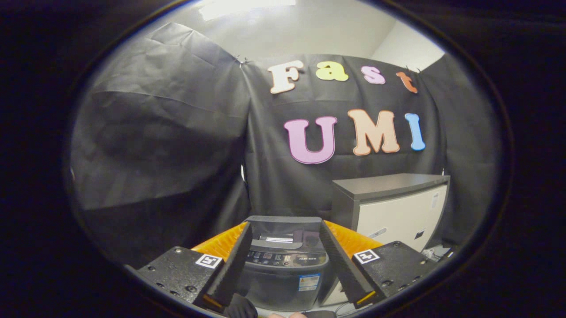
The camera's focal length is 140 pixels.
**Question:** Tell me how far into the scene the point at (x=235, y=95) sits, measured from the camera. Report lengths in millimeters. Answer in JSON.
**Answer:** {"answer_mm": 395}

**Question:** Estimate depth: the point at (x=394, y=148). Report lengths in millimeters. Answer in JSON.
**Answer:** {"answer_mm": 343}

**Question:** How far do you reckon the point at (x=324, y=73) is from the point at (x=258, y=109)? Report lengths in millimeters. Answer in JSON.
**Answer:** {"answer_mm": 263}

